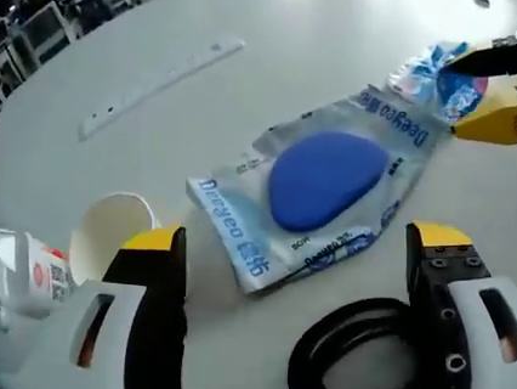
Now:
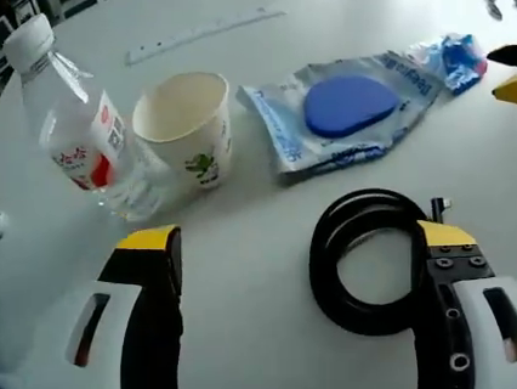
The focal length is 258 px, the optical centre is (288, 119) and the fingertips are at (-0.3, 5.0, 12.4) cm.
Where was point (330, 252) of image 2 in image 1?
[316, 363]
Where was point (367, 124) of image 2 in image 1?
[349, 204]
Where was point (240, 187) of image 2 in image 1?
[201, 304]
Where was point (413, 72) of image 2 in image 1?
[402, 116]
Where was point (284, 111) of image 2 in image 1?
[244, 203]
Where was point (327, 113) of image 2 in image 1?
[297, 198]
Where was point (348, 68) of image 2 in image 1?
[321, 122]
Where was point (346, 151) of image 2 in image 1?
[323, 250]
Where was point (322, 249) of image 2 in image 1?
[306, 361]
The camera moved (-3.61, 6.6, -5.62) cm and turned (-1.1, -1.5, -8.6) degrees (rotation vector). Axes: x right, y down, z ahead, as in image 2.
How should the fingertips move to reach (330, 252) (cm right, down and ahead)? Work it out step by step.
In image 1: (316, 363)
Lens distortion: too large to triangulate
Depth ~ 16.4 cm
Right of the camera ~ 3.0 cm
Down from the camera ~ 9.4 cm
Offset = (right, down, depth) - fingertips = (3.0, 9.4, 16.4) - (-0.3, 5.0, 12.4) = (3.3, 4.4, 4.0) cm
Would closing now pinch that exact spot? no
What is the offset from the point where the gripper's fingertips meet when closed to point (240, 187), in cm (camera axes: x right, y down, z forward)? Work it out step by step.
In image 1: (201, 304)
Lens distortion: too large to triangulate
Depth ~ 21.3 cm
Right of the camera ~ -4.1 cm
Down from the camera ~ 5.8 cm
Offset = (right, down, depth) - fingertips = (-4.1, 5.8, 21.3) - (-0.3, 5.0, 12.4) = (-3.8, 0.8, 8.9) cm
Would closing now pinch that exact spot? no
